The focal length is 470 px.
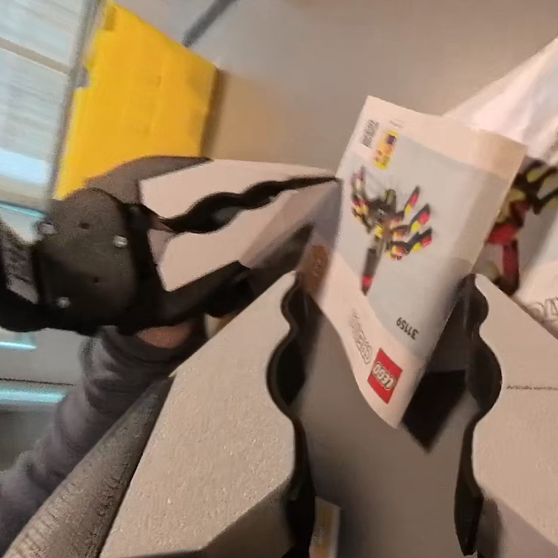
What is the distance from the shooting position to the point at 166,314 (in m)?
0.258

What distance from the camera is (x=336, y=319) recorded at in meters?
0.227

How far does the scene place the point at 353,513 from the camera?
0.186 metres

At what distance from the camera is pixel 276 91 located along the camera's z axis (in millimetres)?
369

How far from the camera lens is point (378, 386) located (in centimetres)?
17.3

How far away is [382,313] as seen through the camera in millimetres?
181

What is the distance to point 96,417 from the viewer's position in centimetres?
39.5

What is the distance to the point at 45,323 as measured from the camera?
0.280m

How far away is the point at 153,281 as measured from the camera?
0.872 ft
